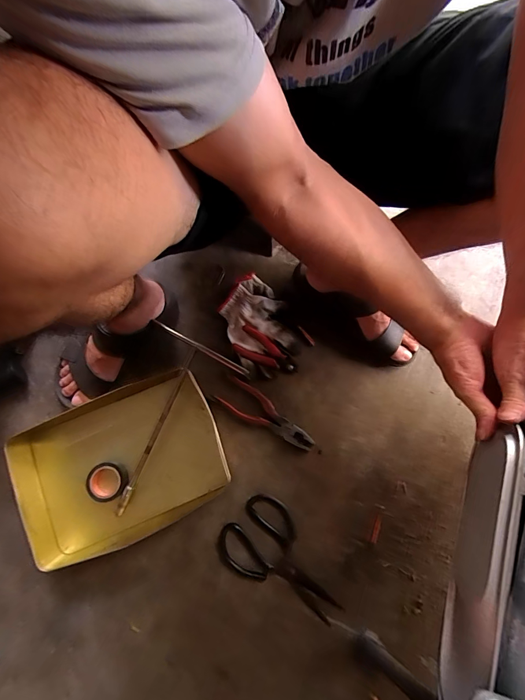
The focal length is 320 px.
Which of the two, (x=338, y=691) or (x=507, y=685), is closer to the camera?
(x=507, y=685)

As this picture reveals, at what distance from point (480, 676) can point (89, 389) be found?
0.573 metres

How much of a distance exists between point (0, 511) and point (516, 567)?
70.1cm

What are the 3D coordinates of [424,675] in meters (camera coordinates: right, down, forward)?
(0.256, 0.514, 0.510)

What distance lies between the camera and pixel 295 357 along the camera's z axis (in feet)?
1.902

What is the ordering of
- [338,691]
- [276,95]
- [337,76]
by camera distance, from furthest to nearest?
[338,691], [337,76], [276,95]

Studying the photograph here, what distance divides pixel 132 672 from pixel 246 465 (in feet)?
1.127

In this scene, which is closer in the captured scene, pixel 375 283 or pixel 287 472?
pixel 375 283

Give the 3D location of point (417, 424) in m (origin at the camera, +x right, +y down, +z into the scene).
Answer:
(0.275, 0.133, 0.573)

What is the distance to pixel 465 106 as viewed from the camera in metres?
0.329

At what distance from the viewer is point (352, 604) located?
0.514 meters

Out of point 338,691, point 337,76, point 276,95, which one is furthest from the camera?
point 338,691

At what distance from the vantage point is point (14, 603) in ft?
1.697

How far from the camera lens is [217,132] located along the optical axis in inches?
8.41

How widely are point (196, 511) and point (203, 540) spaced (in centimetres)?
4.8

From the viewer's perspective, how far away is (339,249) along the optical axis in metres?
0.310

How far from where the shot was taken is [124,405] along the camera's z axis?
559 millimetres

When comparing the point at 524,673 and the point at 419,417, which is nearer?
the point at 524,673

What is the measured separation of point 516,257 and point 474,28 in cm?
22.0

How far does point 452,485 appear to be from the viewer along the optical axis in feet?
1.796

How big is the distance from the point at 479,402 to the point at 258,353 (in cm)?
34.0

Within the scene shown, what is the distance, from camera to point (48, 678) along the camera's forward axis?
0.491 metres

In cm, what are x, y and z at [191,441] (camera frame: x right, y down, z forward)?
(-12.2, 15.6, 55.3)
